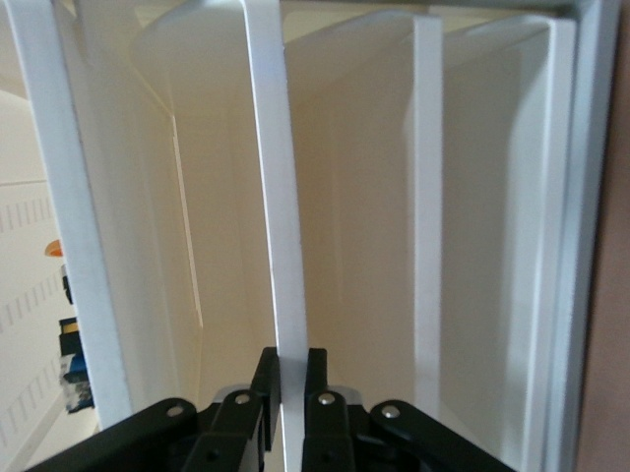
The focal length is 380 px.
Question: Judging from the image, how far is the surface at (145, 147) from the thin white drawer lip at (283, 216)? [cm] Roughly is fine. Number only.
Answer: 14

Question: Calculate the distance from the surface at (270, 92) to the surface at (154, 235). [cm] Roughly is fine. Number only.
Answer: 14

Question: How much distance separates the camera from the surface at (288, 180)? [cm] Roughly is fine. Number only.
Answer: 13

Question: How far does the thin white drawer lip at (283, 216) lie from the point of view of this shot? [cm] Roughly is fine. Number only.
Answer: 13

